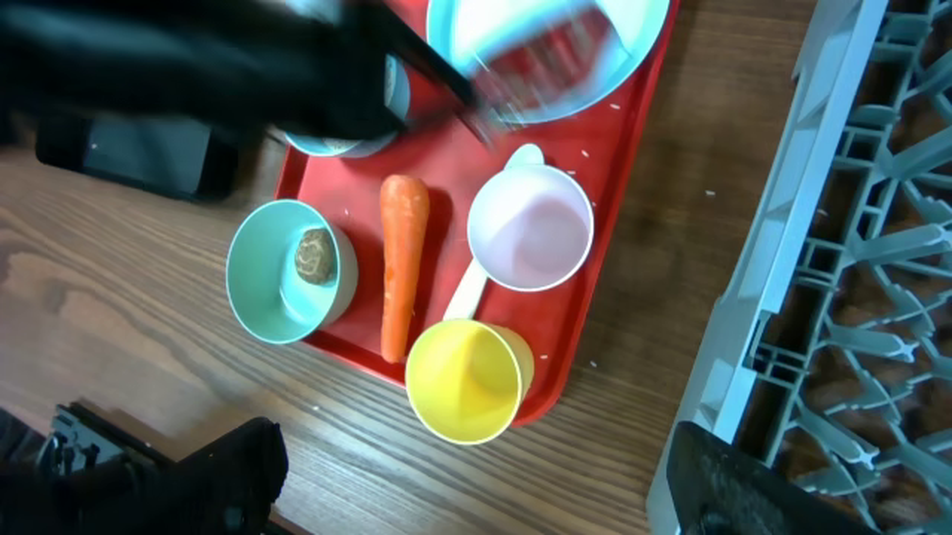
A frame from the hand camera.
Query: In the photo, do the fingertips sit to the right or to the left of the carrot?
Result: Right.
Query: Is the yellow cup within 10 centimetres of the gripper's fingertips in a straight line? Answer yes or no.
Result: No.
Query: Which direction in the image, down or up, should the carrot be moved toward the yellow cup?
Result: Down.
